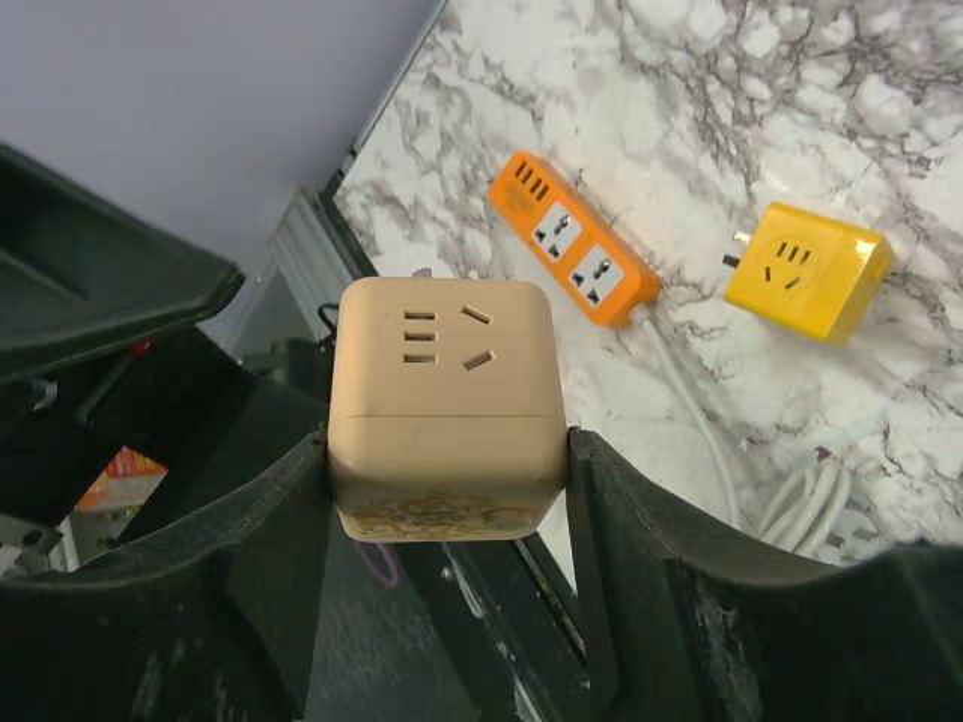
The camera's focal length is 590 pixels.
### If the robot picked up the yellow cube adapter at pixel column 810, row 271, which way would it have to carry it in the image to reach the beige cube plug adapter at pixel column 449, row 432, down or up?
down

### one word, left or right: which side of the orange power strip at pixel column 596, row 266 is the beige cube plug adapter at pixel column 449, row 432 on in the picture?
left

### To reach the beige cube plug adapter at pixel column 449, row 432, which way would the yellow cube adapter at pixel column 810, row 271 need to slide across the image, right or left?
left

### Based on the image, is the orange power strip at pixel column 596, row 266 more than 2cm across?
Yes

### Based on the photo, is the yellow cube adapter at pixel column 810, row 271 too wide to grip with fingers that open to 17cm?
No

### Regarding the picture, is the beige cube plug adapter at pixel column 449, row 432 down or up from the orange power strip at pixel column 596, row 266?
down

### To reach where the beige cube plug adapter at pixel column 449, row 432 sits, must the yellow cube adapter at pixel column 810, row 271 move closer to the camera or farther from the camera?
closer

